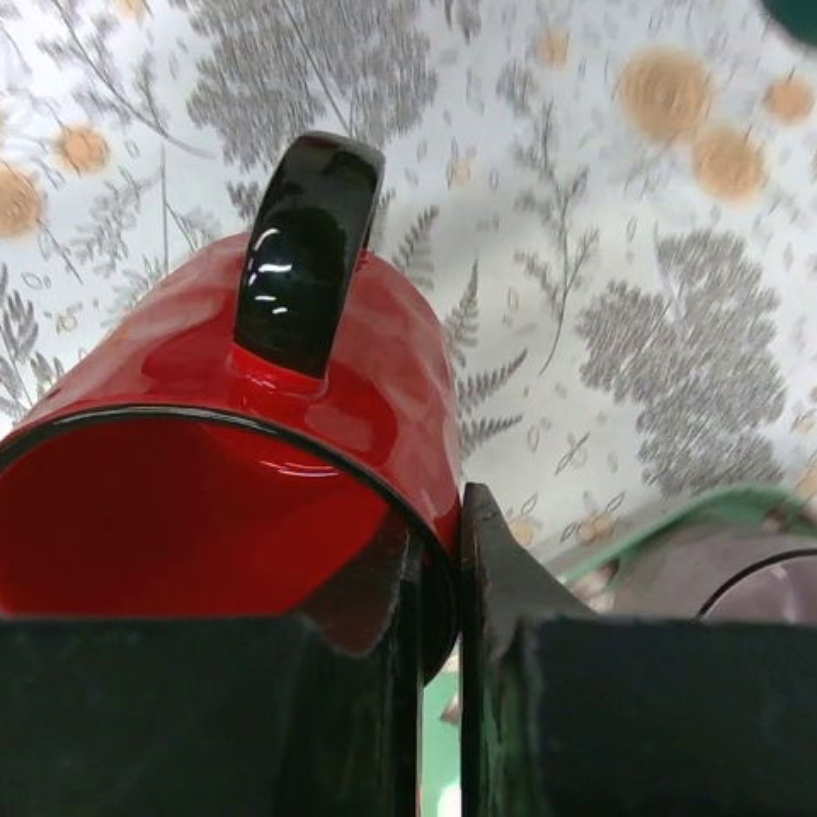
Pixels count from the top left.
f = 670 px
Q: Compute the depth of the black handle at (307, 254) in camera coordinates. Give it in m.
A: 0.088 meters
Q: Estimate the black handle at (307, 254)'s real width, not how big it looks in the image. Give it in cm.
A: 1.4 centimeters
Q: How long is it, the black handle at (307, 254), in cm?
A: 3.5 centimeters
